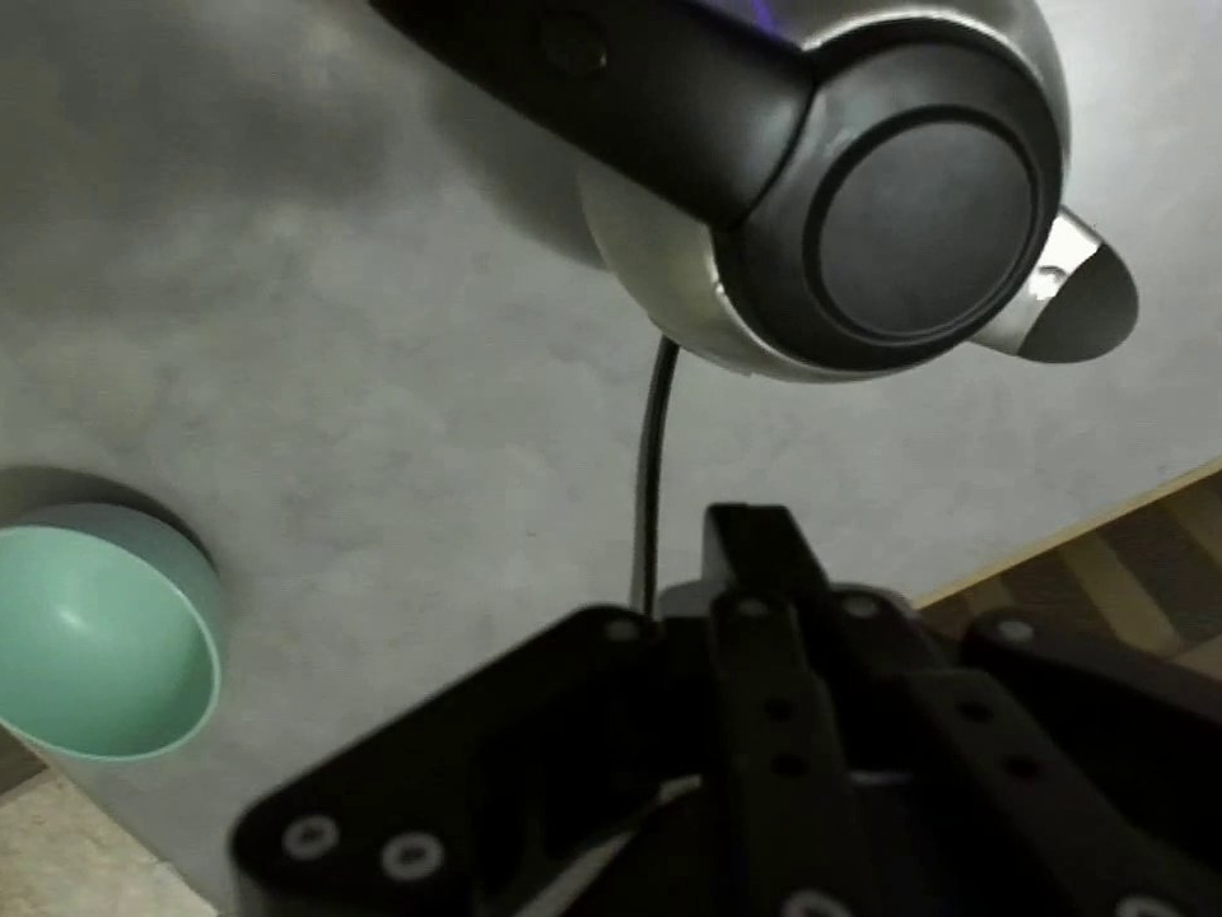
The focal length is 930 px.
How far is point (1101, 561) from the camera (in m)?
0.540
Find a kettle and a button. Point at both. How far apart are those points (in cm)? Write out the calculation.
Kettle: pixel (821, 138), depth ≈ 20.7 cm
Button: pixel (589, 55), depth ≈ 20.8 cm
Difference in the image plane ≈ 5.5 cm
Depth difference = 20.8 - 20.7 = 0.1 cm
Total distance = √(difference in the image plane² + depth difference²) = √(5.5² + 0.1²) = 5.5 cm
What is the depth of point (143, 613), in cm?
53.2
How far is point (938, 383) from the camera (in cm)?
47.2
